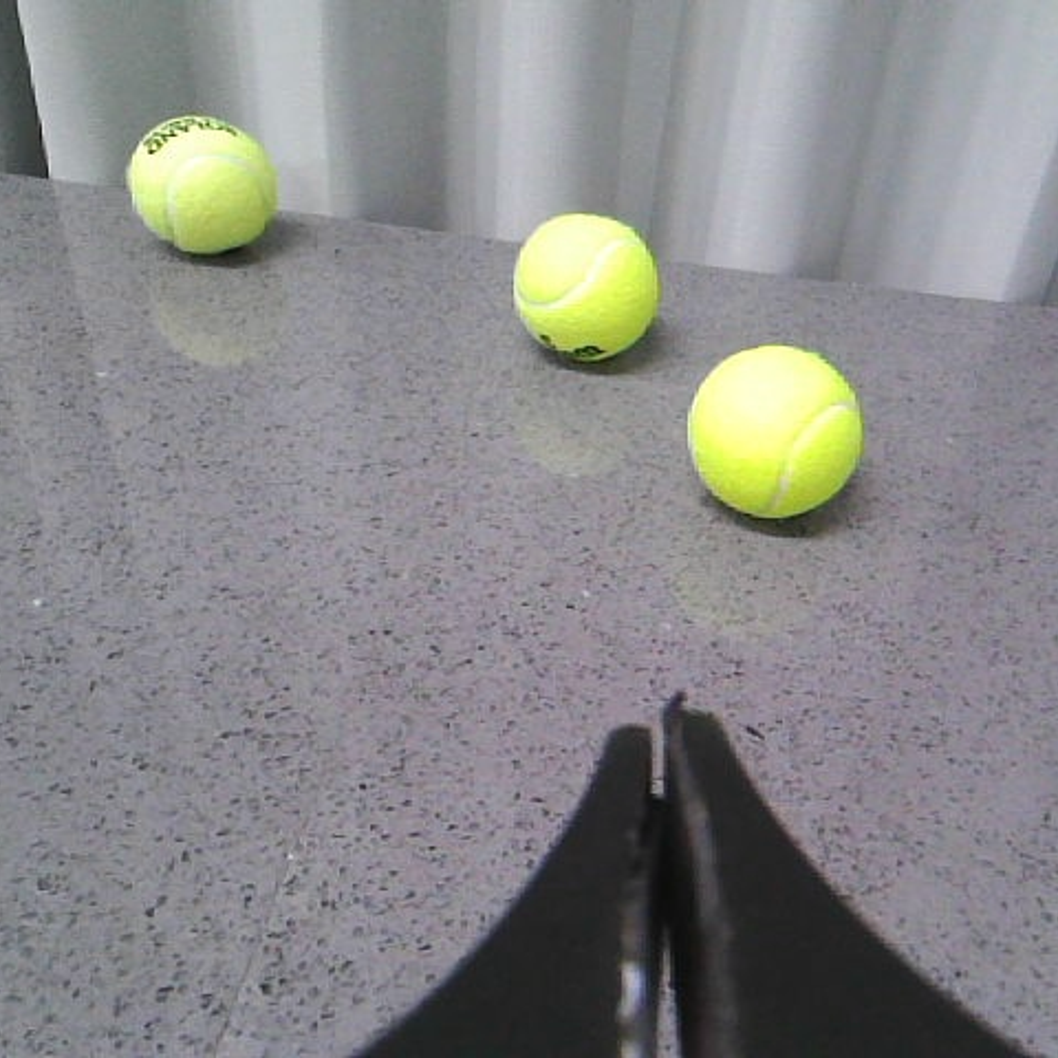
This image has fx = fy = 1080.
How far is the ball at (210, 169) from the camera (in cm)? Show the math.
Real span ~ 6.4 cm
Endpoints: (170, 240), (235, 127)
Span in the image = sqrt((235 - 170)**2 + (240 - 127)**2) = 130 px
Distance = focal length * real span / span in the image = 1080 * 6.4 / 130 = 53.2 cm
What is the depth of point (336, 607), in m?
0.36
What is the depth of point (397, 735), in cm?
31.6
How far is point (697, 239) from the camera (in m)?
0.64
